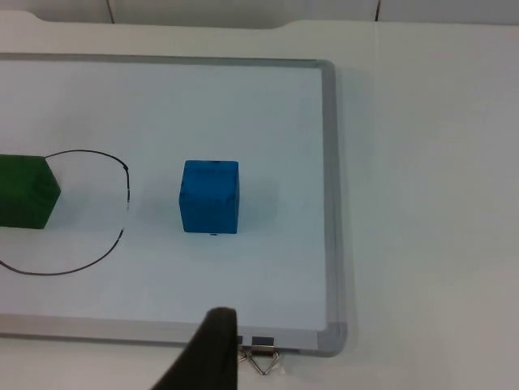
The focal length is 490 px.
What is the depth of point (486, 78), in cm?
61.2
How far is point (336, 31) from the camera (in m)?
0.692
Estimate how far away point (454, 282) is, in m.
0.432
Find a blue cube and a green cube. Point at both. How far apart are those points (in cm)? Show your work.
Blue cube: pixel (209, 196), depth ~ 42.6 cm
Green cube: pixel (24, 191), depth ~ 44.5 cm
Offset across the image ~ 16.6 cm
Depth offset = 44.5 - 42.6 = 1.9 cm
Total distance = sqrt(offset across the image**2 + depth offset**2) = sqrt(16.6**2 + 1.9**2) = 16.7 cm
